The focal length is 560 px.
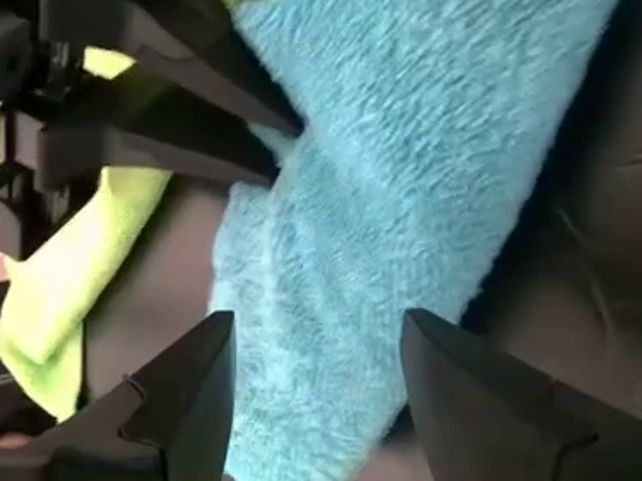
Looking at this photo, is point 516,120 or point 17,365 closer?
point 516,120

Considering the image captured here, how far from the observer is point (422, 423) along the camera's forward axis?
0.097 m

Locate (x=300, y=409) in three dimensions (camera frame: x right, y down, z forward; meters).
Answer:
(-0.006, 0.050, 0.165)

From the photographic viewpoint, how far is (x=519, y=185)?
4.83 inches

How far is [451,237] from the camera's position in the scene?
130mm

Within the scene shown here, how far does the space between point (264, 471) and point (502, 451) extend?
123mm

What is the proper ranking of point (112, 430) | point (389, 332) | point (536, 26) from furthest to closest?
1. point (389, 332)
2. point (536, 26)
3. point (112, 430)

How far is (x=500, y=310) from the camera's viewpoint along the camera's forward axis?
135 mm

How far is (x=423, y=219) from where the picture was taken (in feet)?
0.427

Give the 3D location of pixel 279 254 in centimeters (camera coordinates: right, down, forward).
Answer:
(-1.2, 0.4, 16.3)

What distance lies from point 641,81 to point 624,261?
1.35 inches

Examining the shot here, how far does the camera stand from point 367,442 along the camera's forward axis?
0.157 meters

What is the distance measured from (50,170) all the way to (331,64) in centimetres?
10.4

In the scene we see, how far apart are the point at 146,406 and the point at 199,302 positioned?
0.179 metres

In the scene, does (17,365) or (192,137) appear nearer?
(192,137)

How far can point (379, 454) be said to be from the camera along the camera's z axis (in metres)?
0.168

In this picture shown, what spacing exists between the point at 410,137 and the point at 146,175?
0.158m

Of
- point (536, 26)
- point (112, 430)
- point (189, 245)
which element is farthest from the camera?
point (189, 245)

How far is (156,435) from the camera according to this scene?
0.192 feet

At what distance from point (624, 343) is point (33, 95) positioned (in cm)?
17.6

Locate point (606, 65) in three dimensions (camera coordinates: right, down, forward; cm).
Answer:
(5.5, -3.4, 11.3)

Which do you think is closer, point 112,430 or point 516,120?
point 112,430

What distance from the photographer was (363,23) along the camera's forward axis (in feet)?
0.418
